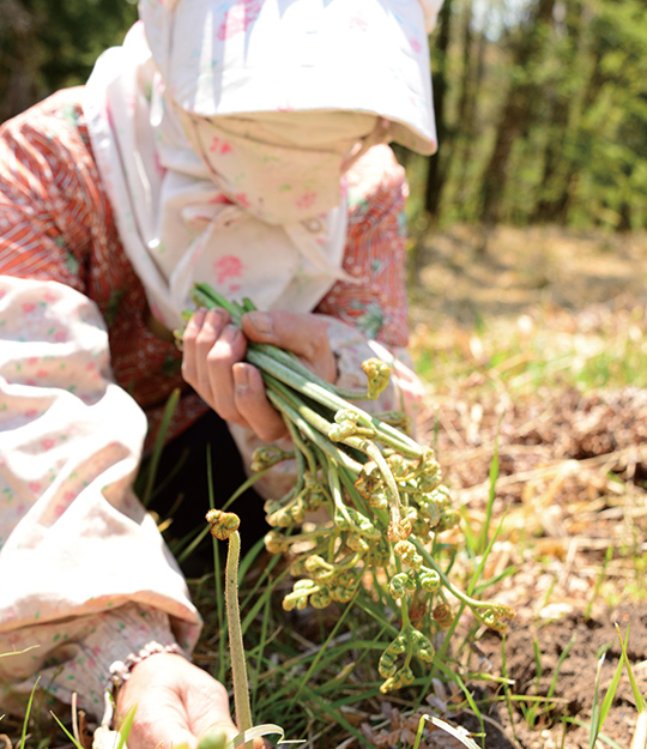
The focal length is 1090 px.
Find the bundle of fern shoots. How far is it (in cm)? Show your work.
Position in the image: (358, 503)
Edges: (207, 284), (434, 654)
Span in pixels = √((434 − 207)² + (654 − 284)²) = 434 px
Physical span ≈ 25.8 cm
Depth = focal length × physical span / span in pixels = 1090 × 25.8 / 434 = 64.8 cm
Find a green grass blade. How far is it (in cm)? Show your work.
Position in the image: (159, 446)
Edges: (144, 506), (176, 387)
Span in pixels = √((176 − 144)² + (506 − 387)²) = 123 px
Physical span ≈ 9.2 cm
Depth = focal length × physical span / span in pixels = 1090 × 9.2 / 123 = 81.5 cm
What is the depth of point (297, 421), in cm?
67.9
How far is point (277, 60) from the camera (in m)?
0.688
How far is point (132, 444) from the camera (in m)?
0.716
